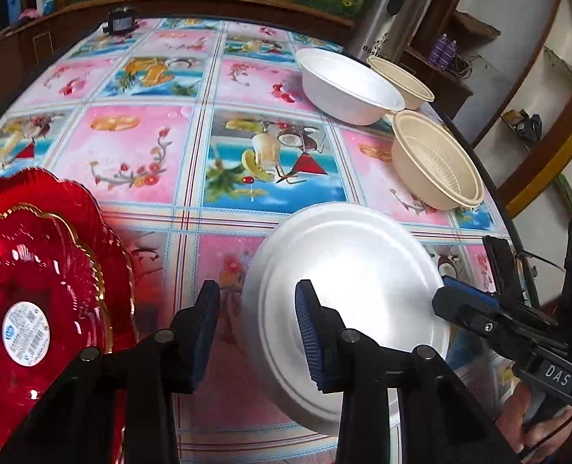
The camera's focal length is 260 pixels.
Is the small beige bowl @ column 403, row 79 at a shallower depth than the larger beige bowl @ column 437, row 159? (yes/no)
no
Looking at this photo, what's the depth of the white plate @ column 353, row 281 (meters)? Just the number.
0.160
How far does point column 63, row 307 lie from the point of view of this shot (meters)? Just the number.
0.109
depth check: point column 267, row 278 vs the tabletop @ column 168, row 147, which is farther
tabletop @ column 168, row 147
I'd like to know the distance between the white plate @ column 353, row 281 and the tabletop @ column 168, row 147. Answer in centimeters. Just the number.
18.5
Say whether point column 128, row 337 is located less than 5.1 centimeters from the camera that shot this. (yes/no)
no
